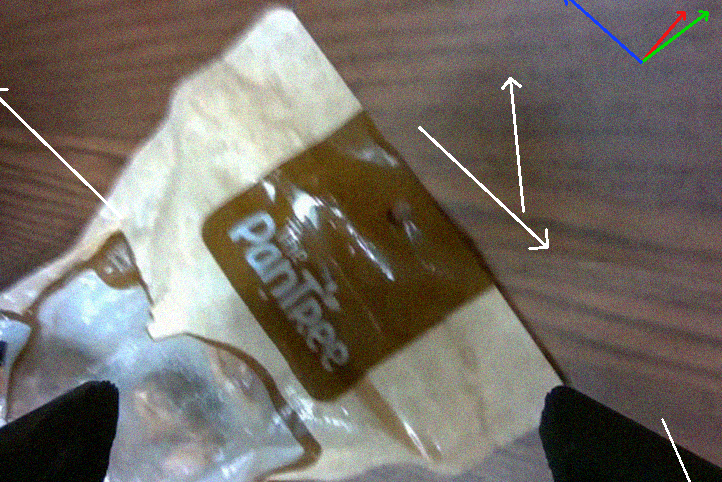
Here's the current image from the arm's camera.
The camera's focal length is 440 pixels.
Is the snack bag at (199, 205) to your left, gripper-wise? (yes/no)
Yes
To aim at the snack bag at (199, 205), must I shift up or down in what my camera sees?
I'd say up.
